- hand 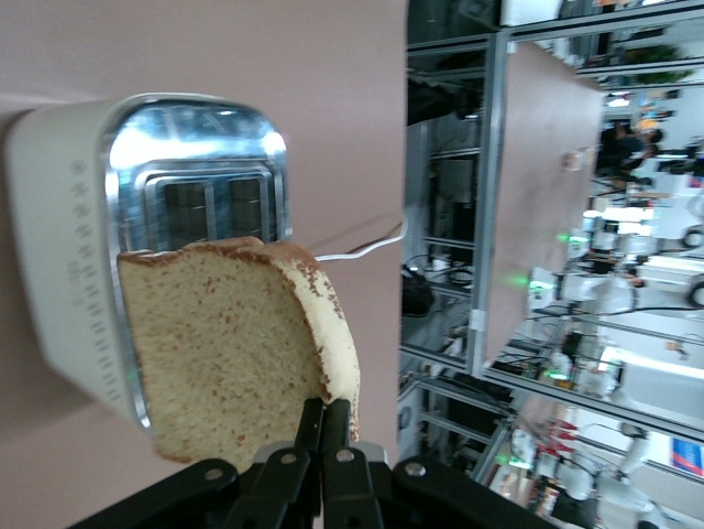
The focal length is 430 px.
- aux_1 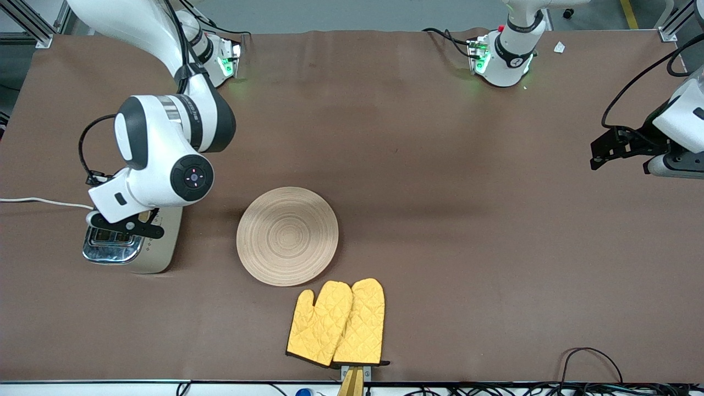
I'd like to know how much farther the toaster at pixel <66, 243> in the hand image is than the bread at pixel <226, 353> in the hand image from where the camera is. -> Approx. 10.9 centimetres
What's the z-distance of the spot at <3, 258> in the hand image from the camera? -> Approx. 35.4 centimetres
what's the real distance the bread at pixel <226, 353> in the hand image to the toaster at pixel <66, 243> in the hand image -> Approx. 18.7 centimetres
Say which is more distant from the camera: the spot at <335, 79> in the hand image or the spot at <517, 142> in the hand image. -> The spot at <517, 142> in the hand image
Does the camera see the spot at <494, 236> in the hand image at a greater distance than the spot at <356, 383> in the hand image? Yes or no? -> Yes
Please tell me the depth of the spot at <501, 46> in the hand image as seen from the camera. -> Approx. 129.3 centimetres
